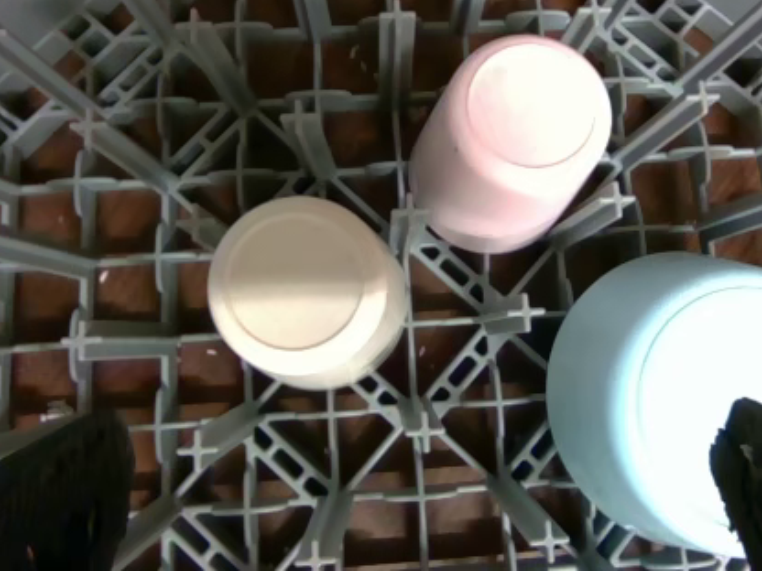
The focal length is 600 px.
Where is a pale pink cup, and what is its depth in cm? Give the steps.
Pixel: (515, 134)
Opposite edges: (439, 103), (579, 186)
Apparent size = sqrt((579 - 439)^2 + (186 - 103)^2) = 163 px
Real size ≈ 5.6 cm
Distance = focal length * real size / apparent size = 600 * 5.6 / 163 = 20.6 cm
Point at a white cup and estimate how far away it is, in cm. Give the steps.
Pixel: (306, 297)
Opposite edges: (246, 360), (367, 227)
Apparent size = sqrt((367 - 246)^2 + (360 - 227)^2) = 180 px
Real size ≈ 5.7 cm
Distance = focal length * real size / apparent size = 600 * 5.7 / 180 = 19.0 cm
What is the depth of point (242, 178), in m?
0.283
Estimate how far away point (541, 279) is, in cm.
29.4
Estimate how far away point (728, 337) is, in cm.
19.9
